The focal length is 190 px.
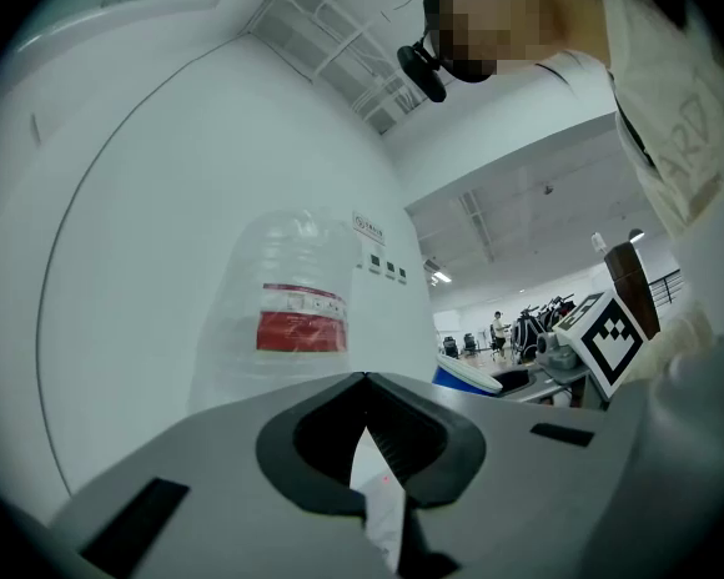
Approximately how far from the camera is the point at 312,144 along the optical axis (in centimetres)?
82.0

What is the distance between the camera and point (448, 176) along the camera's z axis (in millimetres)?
1303

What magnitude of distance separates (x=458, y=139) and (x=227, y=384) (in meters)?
2.074

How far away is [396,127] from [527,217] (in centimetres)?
351.0

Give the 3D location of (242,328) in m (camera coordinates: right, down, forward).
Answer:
(-0.200, 0.067, 0.286)

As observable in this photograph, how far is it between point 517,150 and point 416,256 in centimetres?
114.5

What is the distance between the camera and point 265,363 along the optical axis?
26.7 centimetres

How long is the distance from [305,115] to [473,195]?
3.036 m

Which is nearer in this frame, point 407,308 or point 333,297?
point 333,297

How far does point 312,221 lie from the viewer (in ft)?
1.145

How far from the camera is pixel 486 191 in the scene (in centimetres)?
263.2

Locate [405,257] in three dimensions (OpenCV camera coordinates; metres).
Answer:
(0.298, -0.220, 1.266)

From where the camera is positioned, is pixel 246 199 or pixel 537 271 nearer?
pixel 246 199

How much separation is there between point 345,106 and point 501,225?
12.600 ft

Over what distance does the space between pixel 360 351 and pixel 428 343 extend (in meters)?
0.680

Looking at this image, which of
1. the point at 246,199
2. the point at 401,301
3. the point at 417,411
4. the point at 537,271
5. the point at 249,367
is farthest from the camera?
the point at 537,271

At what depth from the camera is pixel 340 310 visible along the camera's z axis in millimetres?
356

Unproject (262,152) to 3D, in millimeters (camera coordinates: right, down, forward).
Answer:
(-385, -515, 571)

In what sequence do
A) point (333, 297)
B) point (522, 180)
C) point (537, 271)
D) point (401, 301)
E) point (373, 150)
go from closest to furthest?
point (333, 297)
point (401, 301)
point (373, 150)
point (522, 180)
point (537, 271)

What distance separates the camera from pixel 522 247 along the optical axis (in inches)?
157.94

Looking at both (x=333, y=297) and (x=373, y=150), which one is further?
(x=373, y=150)

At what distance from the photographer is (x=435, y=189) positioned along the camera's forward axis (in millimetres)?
1388

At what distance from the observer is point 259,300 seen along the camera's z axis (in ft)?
0.921
